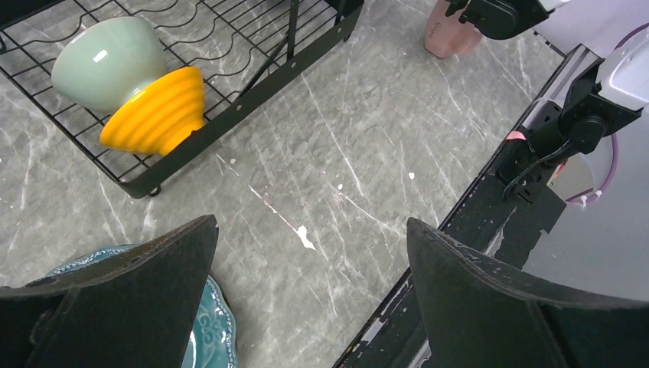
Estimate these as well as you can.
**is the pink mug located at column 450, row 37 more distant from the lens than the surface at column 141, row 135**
Yes.

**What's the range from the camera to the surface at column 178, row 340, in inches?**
Approx. 4.4 in.

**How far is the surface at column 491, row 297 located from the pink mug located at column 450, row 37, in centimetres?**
Approx. 52.0 cm.

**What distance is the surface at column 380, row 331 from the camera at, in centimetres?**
Approx. 38.7 cm.

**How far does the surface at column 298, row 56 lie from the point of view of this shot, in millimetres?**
Approx. 438 mm.

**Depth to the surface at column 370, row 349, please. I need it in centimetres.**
Approx. 37.7 cm.

